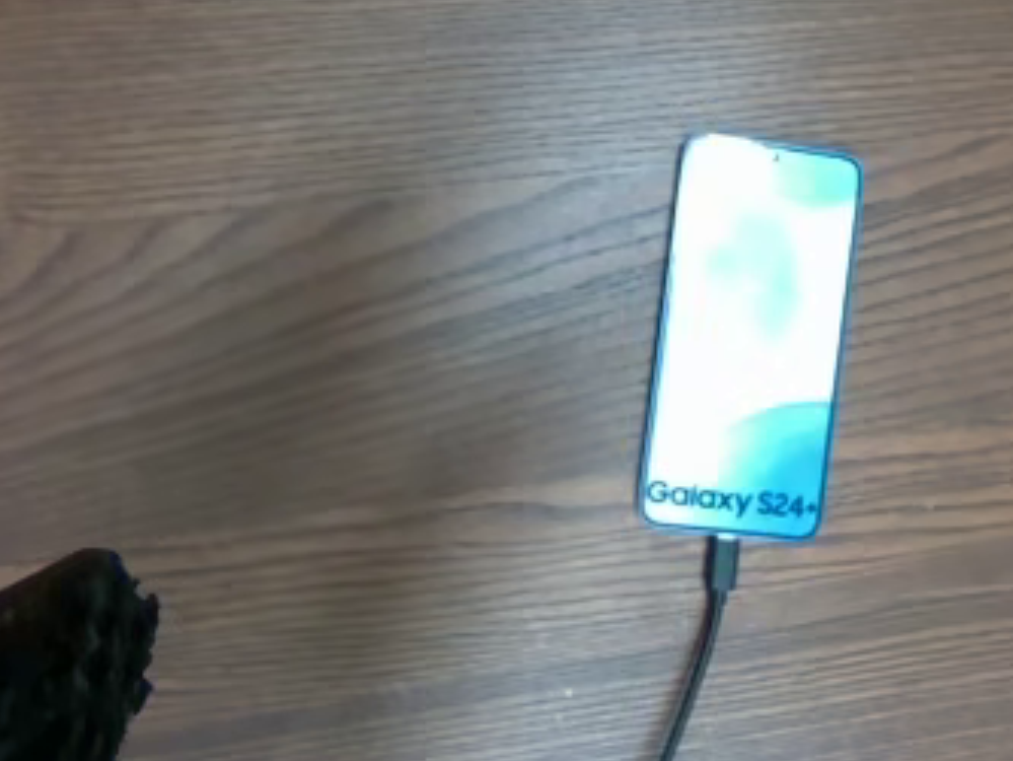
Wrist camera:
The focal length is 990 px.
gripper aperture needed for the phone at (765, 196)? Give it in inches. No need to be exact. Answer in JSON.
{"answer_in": 3}
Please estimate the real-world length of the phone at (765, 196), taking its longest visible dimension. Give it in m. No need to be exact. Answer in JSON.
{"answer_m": 0.16}
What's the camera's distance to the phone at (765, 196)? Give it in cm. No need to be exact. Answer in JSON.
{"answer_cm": 40}
